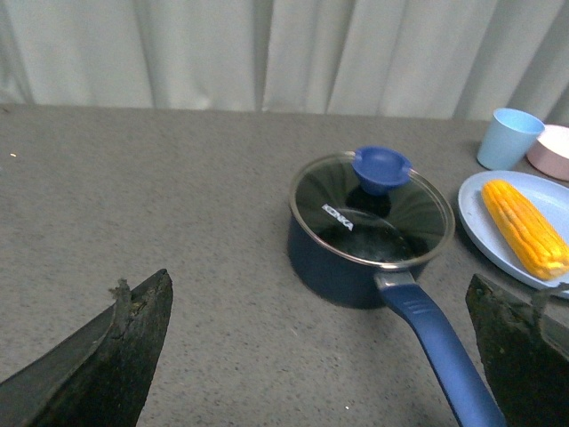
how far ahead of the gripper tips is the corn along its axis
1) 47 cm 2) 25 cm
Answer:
2) 25 cm
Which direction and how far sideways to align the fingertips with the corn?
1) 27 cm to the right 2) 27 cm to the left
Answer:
1) 27 cm to the right
